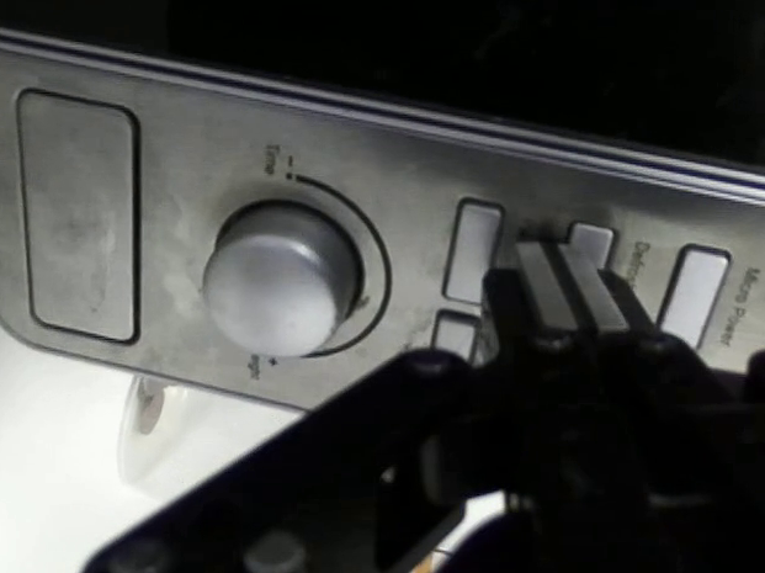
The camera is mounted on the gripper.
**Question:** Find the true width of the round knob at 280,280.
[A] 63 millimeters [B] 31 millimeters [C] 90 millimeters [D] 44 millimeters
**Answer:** B

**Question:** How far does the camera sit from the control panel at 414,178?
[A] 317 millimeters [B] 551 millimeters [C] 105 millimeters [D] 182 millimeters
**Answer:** D

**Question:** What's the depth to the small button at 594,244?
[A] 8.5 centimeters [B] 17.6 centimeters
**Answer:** B

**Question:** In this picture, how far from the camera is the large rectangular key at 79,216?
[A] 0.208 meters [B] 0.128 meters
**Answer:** A

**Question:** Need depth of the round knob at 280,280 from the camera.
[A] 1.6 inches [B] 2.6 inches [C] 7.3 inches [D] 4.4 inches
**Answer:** C

